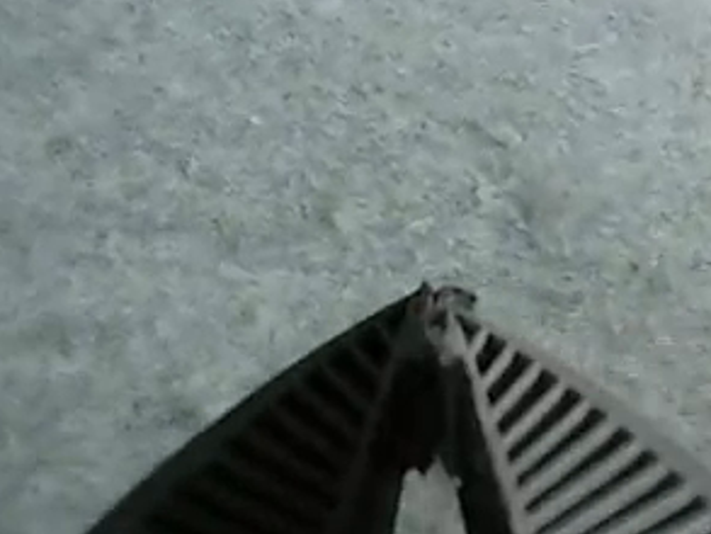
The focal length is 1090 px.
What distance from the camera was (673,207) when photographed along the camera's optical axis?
1.120 ft

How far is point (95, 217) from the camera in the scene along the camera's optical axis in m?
0.263

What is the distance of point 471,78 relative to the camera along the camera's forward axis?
0.351 meters

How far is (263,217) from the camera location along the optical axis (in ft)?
0.920

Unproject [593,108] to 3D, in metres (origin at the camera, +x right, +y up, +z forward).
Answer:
(0.081, 0.054, 0.364)

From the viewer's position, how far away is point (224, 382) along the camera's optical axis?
0.245m

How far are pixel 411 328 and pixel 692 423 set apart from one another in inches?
7.07

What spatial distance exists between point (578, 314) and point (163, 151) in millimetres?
117

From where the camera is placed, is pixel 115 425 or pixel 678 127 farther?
pixel 678 127

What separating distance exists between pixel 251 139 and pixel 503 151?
80 mm

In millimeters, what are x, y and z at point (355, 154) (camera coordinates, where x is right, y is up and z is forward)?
(0, 32, 307)

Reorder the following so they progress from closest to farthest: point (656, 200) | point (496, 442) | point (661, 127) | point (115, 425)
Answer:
point (496, 442) → point (115, 425) → point (656, 200) → point (661, 127)

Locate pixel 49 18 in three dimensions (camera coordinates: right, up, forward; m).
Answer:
(-0.082, 0.067, 0.303)

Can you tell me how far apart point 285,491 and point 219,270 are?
0.166m

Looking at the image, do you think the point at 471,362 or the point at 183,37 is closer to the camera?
the point at 471,362

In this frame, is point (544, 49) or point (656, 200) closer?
point (656, 200)

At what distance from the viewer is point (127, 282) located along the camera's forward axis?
0.254m

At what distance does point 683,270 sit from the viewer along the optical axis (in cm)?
32.1

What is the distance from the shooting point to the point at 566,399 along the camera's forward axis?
11.0cm

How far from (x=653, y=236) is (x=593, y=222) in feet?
0.070

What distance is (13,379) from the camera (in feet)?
0.755

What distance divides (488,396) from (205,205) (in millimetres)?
175

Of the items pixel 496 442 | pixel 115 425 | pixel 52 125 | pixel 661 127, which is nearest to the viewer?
pixel 496 442
